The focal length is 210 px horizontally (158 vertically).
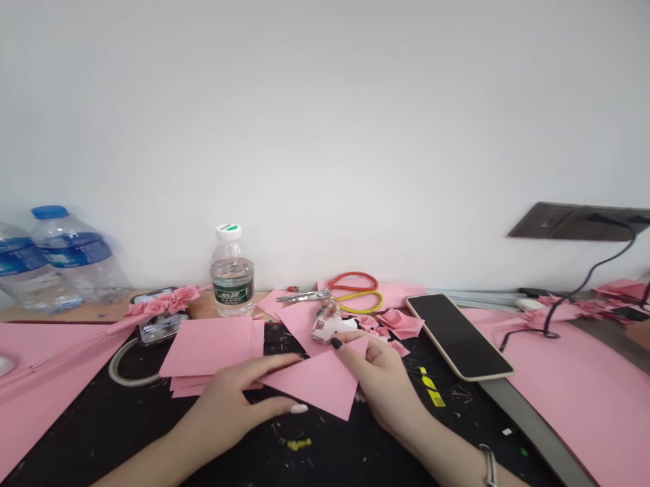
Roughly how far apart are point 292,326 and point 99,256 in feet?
1.119

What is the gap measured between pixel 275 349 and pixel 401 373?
18.1cm

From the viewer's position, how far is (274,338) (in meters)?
0.335

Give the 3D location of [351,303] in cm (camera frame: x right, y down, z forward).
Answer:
(4.8, 15.5, 41.9)

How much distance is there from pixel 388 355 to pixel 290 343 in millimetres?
157

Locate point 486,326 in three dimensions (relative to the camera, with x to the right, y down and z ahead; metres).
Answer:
(0.273, 0.189, 0.396)

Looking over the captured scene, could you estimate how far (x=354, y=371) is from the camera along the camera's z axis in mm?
234

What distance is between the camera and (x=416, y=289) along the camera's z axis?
0.446m

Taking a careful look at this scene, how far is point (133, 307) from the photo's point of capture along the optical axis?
300mm

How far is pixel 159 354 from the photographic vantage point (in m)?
0.276

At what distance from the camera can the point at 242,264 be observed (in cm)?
30.8

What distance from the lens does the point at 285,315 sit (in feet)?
1.242

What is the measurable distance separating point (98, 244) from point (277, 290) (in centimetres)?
31.5

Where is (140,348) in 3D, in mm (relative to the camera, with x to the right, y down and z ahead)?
(-264, 199, 278)

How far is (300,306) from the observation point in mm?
402

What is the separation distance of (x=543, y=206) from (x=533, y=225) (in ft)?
0.153

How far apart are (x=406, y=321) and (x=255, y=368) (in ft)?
0.859

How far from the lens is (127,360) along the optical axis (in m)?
0.265
